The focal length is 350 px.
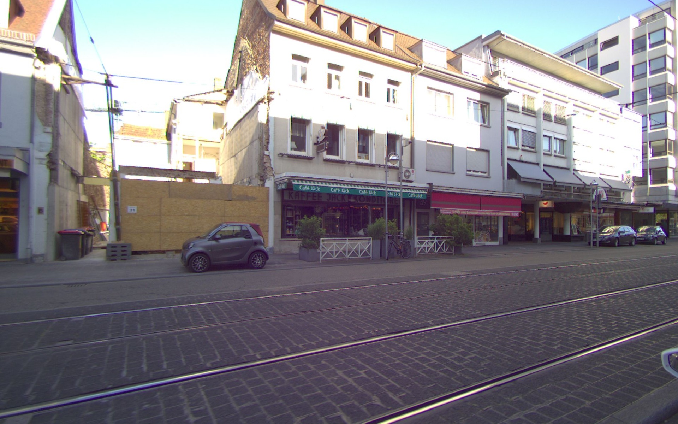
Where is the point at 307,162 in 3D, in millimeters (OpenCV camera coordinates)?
(-1735, -2499, 17451)

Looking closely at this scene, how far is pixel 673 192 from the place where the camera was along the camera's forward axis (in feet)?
138

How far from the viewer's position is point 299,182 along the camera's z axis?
50.6 ft

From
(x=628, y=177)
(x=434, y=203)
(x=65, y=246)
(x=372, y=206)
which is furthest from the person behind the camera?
(x=628, y=177)

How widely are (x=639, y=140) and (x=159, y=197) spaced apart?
177 feet

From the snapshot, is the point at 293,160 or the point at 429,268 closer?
the point at 429,268

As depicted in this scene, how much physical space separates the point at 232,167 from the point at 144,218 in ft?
25.6

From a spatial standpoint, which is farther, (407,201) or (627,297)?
(407,201)

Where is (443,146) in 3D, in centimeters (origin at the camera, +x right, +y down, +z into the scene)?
(660, -425, 2249)

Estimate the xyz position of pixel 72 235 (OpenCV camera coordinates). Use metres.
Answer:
(-9.92, 0.74, 12.83)

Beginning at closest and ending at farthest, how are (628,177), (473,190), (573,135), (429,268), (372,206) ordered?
(429,268), (473,190), (372,206), (573,135), (628,177)

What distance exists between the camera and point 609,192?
34579 millimetres

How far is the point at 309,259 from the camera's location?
13.8m

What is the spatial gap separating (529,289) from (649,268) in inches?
252

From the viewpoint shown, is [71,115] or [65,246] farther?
[71,115]

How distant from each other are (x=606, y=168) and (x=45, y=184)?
140ft

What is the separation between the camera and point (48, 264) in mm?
11472

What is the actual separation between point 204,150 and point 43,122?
46.7ft

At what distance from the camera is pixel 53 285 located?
845 centimetres

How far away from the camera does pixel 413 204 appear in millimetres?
20959

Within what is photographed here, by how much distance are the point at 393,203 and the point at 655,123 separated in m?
42.5

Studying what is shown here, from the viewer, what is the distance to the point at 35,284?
8650 mm

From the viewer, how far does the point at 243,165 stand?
61.3ft
